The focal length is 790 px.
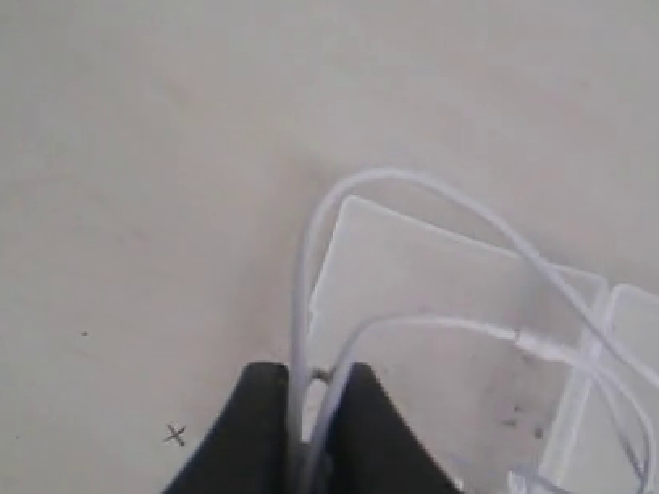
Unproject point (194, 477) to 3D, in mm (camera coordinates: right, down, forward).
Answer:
(-15, 25, 87)

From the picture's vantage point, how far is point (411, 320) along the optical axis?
0.952 feet

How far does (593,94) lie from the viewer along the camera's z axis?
0.966ft

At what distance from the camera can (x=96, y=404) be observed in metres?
0.312

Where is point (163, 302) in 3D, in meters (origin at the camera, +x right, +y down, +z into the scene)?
(-0.065, 0.022, 0.313)

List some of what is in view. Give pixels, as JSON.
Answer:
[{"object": "white earphone cable", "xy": [533, 341]}]

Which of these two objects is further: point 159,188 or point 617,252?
point 159,188

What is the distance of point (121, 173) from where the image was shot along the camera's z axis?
327mm

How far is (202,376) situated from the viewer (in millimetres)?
305

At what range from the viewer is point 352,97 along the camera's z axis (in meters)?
0.312

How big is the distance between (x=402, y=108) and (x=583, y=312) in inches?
3.94

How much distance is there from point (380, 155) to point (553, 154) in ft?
0.208

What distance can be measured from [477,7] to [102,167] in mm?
165

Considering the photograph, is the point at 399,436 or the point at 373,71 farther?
the point at 373,71

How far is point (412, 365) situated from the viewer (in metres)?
0.289

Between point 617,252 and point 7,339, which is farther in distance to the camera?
point 7,339

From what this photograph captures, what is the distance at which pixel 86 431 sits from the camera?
0.311 meters

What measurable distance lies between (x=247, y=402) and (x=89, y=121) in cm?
25.9
